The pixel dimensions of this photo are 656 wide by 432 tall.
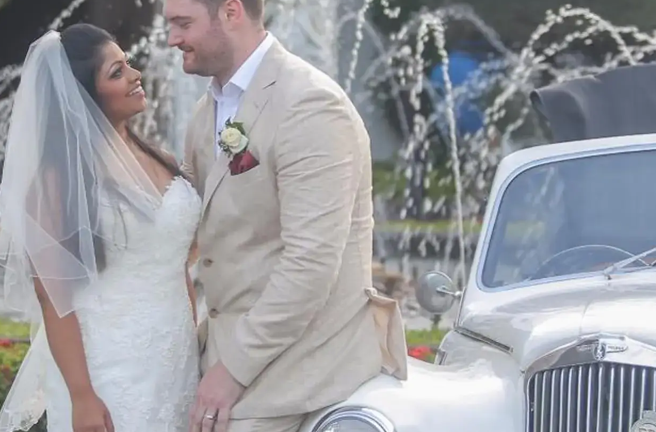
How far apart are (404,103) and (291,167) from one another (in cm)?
1874

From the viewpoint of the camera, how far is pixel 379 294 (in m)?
5.46

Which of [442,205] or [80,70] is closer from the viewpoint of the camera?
[80,70]

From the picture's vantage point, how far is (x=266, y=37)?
17.8ft

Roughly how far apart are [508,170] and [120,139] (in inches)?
65.2

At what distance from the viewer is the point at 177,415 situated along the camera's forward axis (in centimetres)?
538

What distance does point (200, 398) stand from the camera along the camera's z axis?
5.18 m

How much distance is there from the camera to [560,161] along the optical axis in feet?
21.4

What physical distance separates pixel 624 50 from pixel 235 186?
1317cm

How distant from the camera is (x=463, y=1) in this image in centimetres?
1917

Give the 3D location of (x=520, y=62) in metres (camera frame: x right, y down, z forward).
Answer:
(1.79, -1.42, 18.59)

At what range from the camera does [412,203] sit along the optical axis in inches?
809

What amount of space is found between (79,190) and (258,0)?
697 millimetres

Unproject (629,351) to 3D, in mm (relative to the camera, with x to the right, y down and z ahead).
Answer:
(757, 342, 5027)

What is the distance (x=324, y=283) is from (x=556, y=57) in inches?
560

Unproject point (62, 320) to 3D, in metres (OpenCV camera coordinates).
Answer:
(-0.71, 0.28, 5.30)

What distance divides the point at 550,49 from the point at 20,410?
13.2m

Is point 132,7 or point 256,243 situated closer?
point 256,243

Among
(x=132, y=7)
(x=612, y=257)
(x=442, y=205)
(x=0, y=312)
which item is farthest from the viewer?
(x=132, y=7)

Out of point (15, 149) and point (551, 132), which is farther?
point (551, 132)

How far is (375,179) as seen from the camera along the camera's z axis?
21875 millimetres

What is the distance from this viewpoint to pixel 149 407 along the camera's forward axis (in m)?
5.33

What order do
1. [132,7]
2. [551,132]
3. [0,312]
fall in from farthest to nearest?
[132,7]
[0,312]
[551,132]
